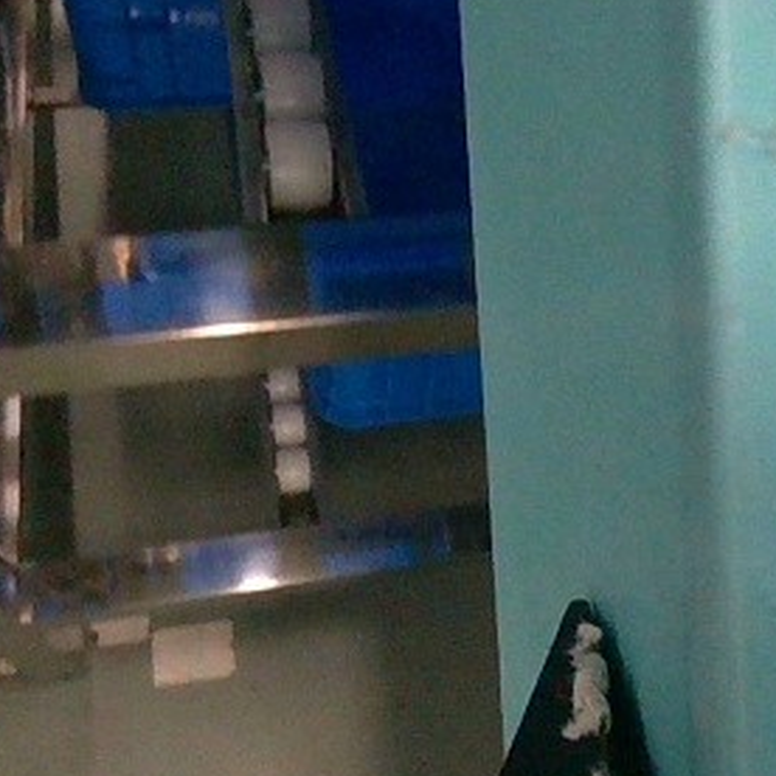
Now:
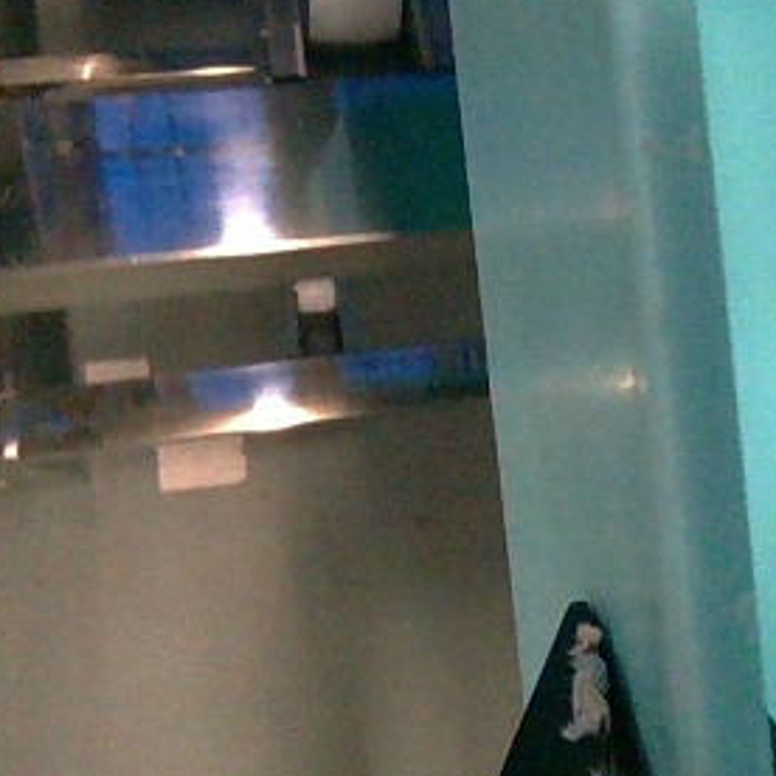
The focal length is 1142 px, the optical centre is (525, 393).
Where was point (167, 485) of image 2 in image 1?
[161, 679]
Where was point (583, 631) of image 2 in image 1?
on the gripper
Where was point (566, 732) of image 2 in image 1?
on the gripper
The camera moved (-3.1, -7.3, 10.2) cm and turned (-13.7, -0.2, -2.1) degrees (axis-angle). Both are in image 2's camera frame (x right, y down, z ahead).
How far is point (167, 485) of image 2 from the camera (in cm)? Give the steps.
Match in image 1: (161, 679)
Lens distortion: small
With the camera's turn undone = (161, 679) rotated by (13.7, 0.2, 2.1) degrees = (171, 387)
Disparity in y = 387 - 485 = -98 px
Pixels from centre = 387 - 393 = -6 px
Depth = (focal length * move down - pixels from centre * move ahead) / disparity = (1142 * (-7.3) - (-6) * 10.2) / (-98) = (-8336.6 - (-61.2)) / (-98) = -8275.4 / (-98) = 84.4 cm
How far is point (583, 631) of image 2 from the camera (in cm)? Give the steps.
Match in image 1: it moves with the camera, so can't triangulate
Depth by eye ~ 8.7 cm
